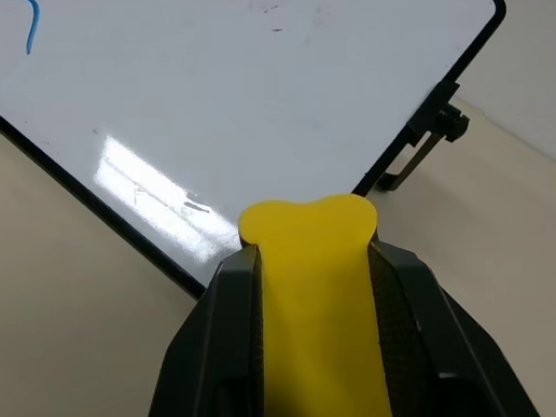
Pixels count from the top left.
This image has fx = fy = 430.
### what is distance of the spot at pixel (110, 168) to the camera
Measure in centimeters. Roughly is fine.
About 17 centimeters

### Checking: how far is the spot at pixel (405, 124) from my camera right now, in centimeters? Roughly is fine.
About 19 centimeters

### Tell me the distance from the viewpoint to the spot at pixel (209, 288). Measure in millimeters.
About 80 millimeters

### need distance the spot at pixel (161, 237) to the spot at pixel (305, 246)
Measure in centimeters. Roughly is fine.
About 8 centimeters

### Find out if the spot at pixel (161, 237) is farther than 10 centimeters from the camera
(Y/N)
Y

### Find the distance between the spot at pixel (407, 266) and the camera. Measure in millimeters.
About 80 millimeters

